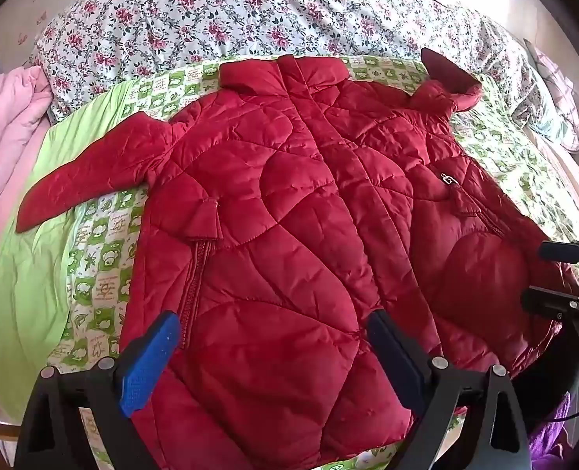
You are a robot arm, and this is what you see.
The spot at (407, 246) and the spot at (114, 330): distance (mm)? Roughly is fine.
335 millimeters.

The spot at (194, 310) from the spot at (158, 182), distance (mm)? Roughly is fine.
196 millimeters.

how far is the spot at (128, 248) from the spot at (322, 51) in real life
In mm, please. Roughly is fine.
621 millimeters.

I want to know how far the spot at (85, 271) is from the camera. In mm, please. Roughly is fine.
236 millimeters.

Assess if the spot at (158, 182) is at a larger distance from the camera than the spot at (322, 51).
No.

